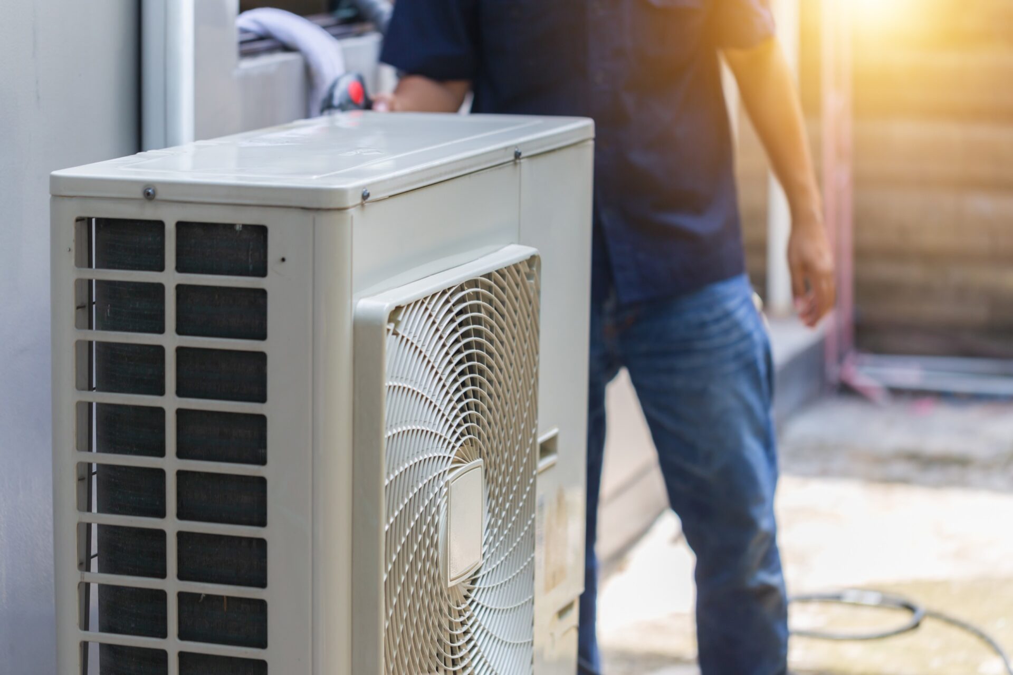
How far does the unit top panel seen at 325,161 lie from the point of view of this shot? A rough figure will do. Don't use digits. two hundred fifty-seven centimetres
